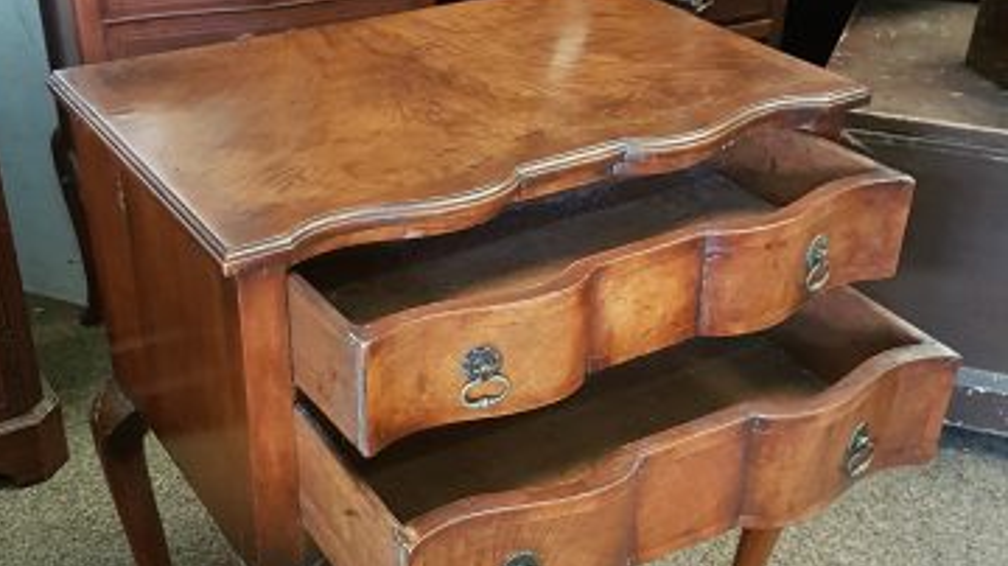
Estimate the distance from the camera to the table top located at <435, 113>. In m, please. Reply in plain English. About 2.16 meters from the camera.
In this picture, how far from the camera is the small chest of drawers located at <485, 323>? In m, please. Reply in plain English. The camera is 1.97 meters from the small chest of drawers located at <485, 323>.
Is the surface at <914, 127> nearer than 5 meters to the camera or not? Yes.
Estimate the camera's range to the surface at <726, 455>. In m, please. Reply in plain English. The camera is 2.11 meters from the surface at <726, 455>.
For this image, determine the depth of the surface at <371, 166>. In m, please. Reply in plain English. I'd estimate 2.05 meters.
